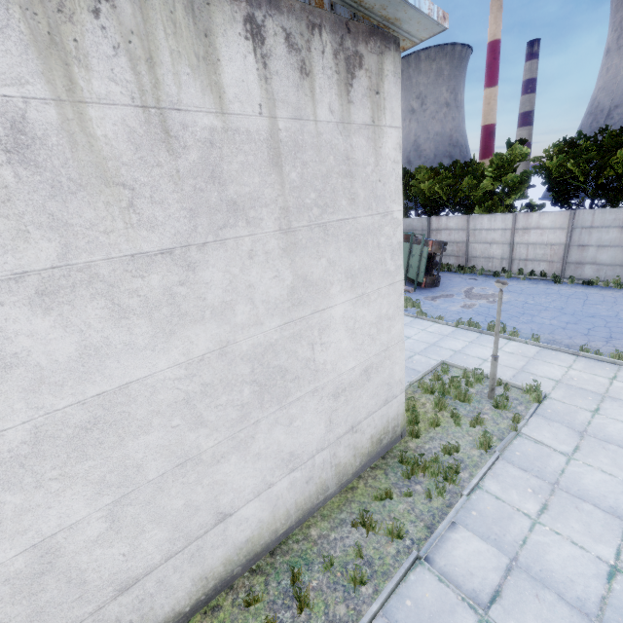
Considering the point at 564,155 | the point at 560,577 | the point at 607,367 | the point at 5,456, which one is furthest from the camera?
the point at 564,155

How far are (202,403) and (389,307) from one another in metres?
3.92

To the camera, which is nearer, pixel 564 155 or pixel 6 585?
pixel 6 585

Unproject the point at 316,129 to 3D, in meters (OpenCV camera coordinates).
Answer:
(0.08, -2.57, 4.41)

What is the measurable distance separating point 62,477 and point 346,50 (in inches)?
252

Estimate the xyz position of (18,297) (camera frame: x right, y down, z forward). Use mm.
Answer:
(-2621, -126, 2791)

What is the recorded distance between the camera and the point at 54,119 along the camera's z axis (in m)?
2.72

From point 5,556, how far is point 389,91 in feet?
25.4

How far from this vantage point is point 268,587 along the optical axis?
4.91m

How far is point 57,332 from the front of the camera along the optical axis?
3.01 m

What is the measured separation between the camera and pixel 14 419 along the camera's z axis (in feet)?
9.61

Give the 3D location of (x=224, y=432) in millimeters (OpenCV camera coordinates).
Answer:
(-1229, 1710, 4395)

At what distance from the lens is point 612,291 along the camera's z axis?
15.2m

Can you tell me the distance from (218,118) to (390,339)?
192 inches

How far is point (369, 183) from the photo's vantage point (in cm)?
525

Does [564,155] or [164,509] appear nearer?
[164,509]

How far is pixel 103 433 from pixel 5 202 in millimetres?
2418

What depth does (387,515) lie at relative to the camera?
5.81 meters

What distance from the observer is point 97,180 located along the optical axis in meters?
2.98

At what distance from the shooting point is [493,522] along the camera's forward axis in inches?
216

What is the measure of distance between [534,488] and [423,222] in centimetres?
2061

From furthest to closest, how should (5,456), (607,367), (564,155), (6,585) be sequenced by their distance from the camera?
1. (564,155)
2. (607,367)
3. (6,585)
4. (5,456)

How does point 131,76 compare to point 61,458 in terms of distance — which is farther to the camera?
point 61,458
